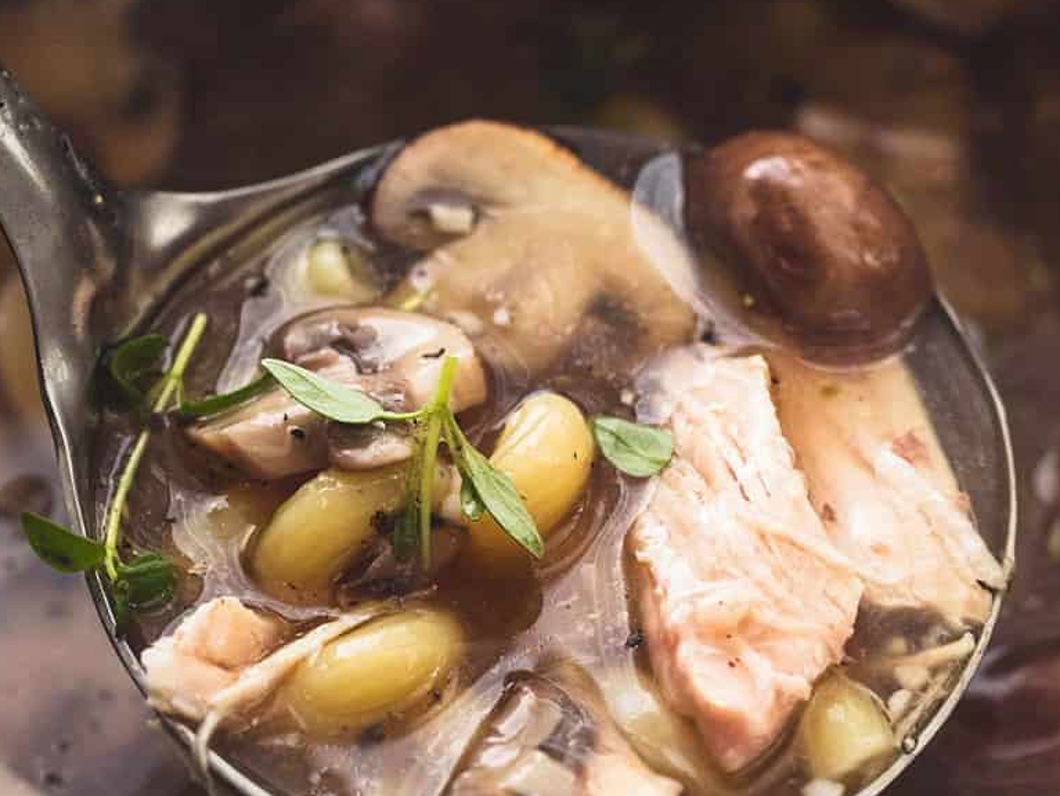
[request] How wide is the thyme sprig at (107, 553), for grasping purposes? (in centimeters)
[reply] 1.1 centimeters
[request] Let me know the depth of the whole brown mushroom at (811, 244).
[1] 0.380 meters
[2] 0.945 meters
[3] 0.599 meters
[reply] [1] 0.380 meters
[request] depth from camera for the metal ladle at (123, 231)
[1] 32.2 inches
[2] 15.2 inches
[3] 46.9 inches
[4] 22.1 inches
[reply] [2] 15.2 inches
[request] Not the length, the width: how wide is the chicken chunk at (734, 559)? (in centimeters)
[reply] 2.0 centimeters
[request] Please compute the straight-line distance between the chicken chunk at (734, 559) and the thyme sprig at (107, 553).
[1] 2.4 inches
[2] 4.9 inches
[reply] [1] 2.4 inches
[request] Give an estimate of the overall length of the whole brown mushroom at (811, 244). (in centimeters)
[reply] 2.9 centimeters
